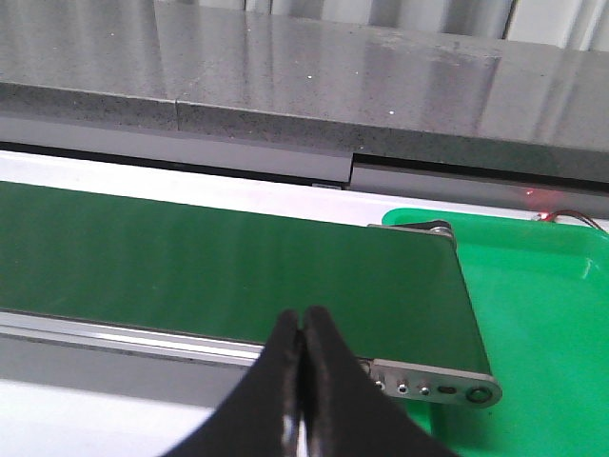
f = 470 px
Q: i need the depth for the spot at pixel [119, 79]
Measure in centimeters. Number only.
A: 61.5
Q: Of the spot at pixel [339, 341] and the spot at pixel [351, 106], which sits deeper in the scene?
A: spot at pixel [351, 106]
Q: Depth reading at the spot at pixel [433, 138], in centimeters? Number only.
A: 56.8
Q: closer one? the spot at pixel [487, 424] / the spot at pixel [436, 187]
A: spot at pixel [487, 424]
